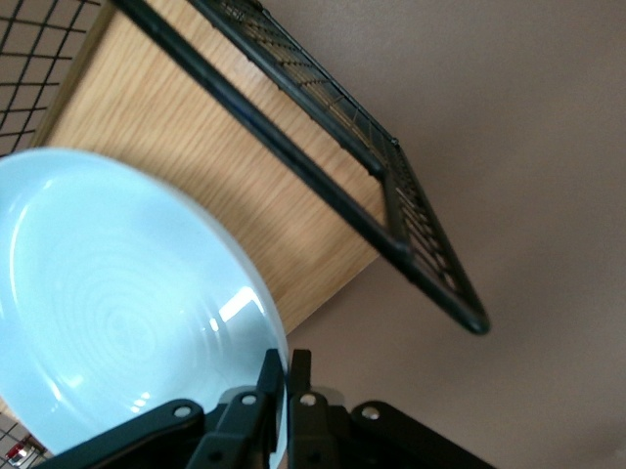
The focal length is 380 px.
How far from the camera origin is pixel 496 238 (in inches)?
12.81

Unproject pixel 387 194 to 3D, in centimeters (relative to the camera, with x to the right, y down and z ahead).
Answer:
(2.0, -1.2, 10.7)

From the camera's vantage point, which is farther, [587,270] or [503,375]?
[503,375]

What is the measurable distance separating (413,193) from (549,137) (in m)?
0.189

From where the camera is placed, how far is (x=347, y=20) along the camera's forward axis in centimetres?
27.7

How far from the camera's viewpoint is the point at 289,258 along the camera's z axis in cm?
17.7

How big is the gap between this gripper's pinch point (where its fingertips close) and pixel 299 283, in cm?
4.1

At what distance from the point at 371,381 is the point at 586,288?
0.221 m

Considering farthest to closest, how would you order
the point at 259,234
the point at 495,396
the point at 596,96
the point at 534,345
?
the point at 495,396
the point at 534,345
the point at 596,96
the point at 259,234

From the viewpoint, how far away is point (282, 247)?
17.5 centimetres

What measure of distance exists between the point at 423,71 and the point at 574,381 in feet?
1.085

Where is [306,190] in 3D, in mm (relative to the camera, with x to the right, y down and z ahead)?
(-4, -20, 162)

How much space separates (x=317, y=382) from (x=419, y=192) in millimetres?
298

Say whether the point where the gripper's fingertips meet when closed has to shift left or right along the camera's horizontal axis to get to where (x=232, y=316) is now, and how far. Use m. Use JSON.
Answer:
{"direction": "left", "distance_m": 0.025}

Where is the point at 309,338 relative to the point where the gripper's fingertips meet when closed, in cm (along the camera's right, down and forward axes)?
(0.5, 4.6, 22.8)

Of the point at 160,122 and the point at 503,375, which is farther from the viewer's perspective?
the point at 503,375

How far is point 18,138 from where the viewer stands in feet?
1.129

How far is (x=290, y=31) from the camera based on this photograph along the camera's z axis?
0.284 metres

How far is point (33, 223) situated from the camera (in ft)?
0.570

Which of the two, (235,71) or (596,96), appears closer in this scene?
(235,71)

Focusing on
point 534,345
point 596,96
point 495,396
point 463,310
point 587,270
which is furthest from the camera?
point 495,396

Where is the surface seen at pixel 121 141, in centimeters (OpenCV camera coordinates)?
(-8.6, -4.2, 16.7)

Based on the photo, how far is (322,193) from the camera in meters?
0.089

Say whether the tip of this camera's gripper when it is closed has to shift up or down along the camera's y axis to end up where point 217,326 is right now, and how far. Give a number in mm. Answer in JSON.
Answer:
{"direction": "up", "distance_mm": 19}

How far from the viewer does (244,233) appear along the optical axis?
0.175 m

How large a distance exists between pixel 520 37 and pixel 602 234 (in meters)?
0.174

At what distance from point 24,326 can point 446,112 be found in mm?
308
